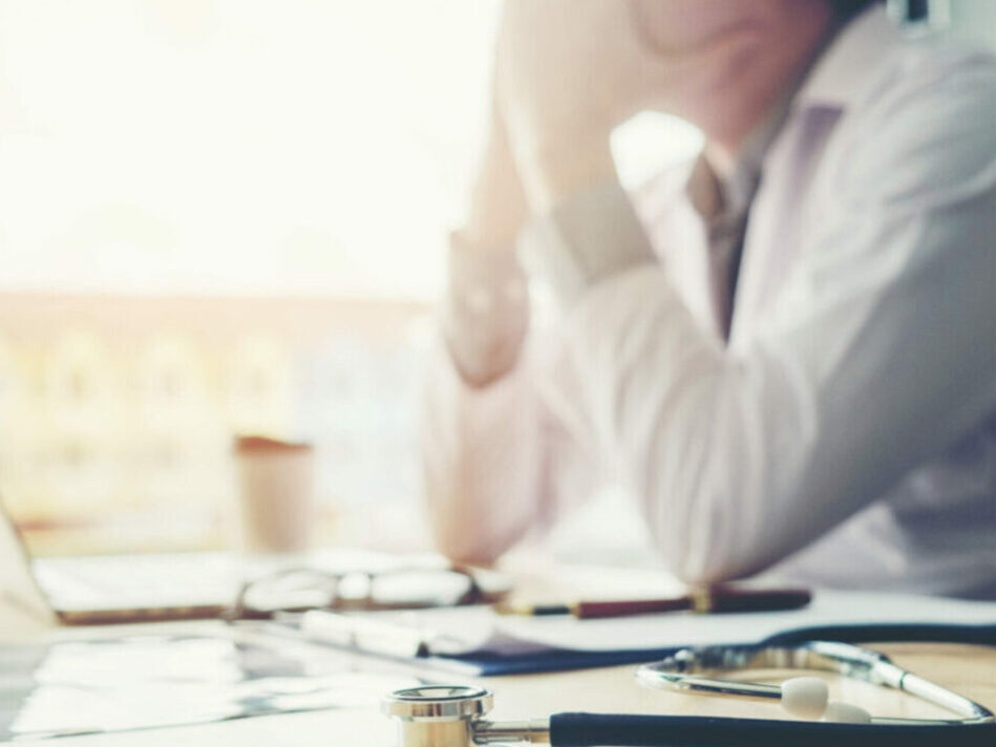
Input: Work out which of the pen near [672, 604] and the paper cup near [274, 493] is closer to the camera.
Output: The pen is closer.
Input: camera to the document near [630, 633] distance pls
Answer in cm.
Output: 61.9 cm, roughly.
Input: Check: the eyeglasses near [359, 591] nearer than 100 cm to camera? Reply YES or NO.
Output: YES
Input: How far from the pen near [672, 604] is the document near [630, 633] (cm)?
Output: Roughly 7.1 cm.
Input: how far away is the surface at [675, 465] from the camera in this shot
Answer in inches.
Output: Roughly 32.6 in from the viewpoint.
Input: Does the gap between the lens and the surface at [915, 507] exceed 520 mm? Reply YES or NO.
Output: YES
